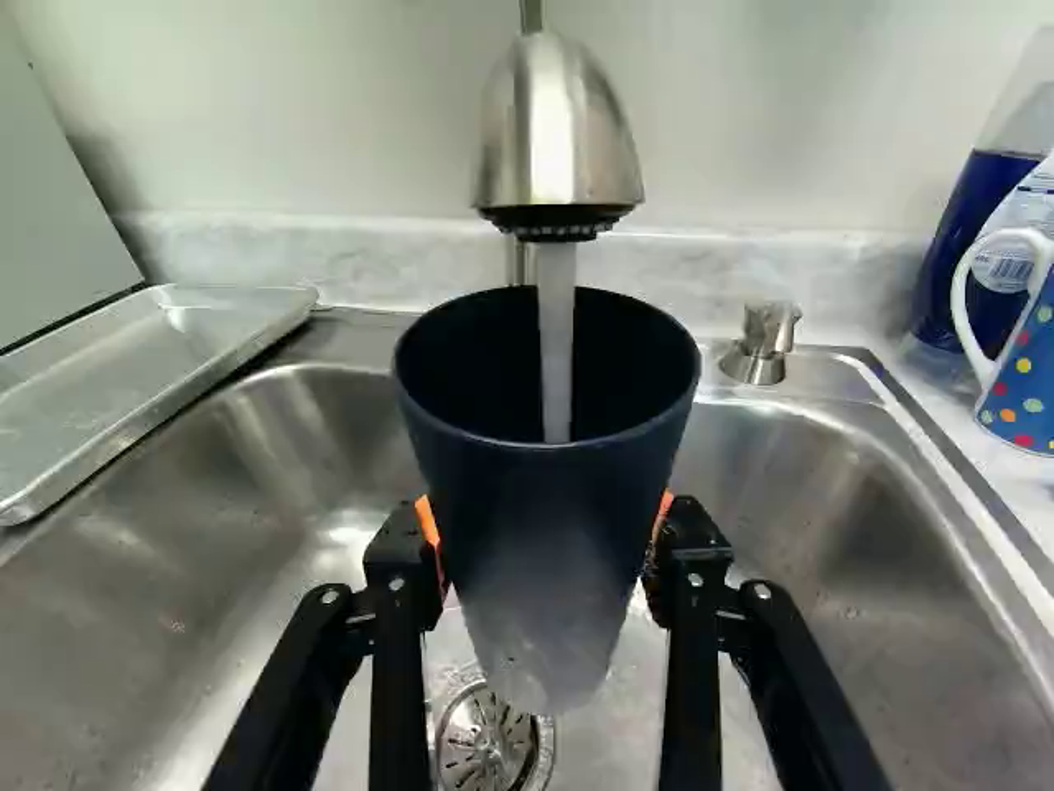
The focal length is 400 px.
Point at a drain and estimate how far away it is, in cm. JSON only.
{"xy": [481, 740], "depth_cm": 32.6}
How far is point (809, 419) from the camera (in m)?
0.305
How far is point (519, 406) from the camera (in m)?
0.160
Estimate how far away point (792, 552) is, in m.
0.332
